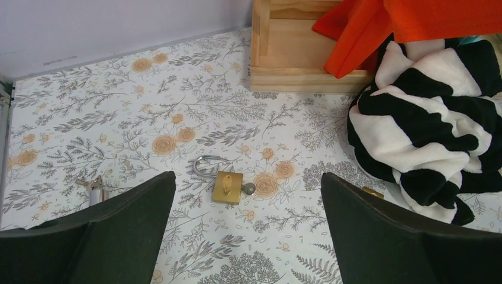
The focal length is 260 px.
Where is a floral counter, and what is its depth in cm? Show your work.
Position in the image: (89, 118)
Edges: (7, 156), (353, 156)
Apparent size = 353 - 7 = 346 px
True size ≈ 56.9 cm
Depth = focal length × true size / apparent size = 260 × 56.9 / 346 = 42.8 cm
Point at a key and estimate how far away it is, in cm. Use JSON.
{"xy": [248, 189], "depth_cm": 38.4}
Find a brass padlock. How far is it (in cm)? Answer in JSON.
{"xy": [228, 187], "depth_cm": 37.3}
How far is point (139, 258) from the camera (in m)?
0.103
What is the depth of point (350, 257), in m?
0.107
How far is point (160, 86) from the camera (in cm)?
49.1
